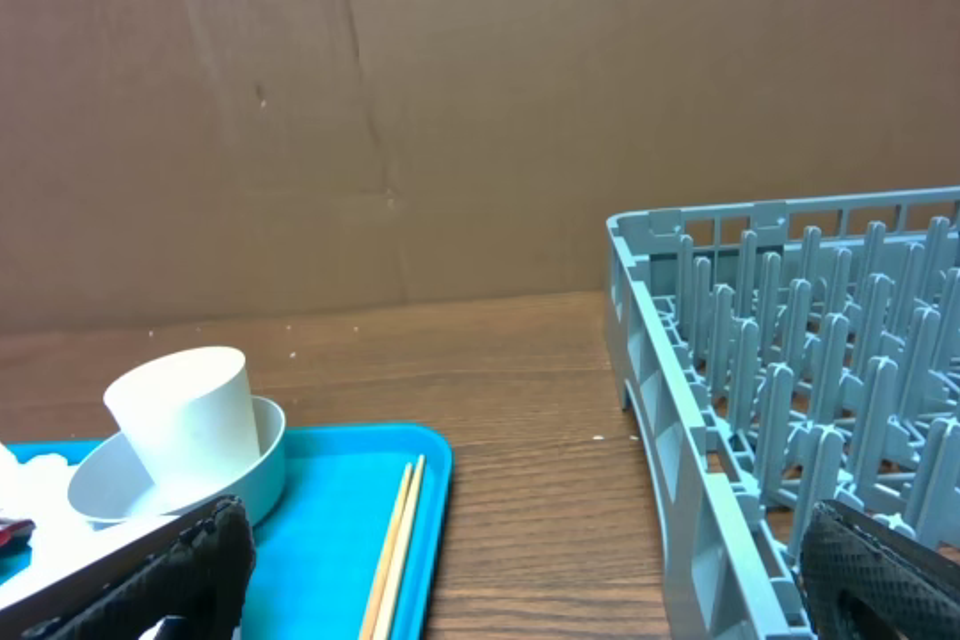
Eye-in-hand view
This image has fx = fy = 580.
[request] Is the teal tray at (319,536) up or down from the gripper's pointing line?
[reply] Down.
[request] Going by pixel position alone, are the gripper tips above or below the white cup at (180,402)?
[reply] Below.
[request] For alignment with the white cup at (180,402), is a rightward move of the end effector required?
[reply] No
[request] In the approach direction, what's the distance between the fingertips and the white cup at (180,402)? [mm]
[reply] 194 mm forward.
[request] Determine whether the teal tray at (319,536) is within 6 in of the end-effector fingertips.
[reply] No
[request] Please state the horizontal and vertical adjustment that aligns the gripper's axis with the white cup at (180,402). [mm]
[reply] 191 mm left, then 102 mm down.
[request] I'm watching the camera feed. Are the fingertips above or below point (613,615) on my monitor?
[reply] Above.
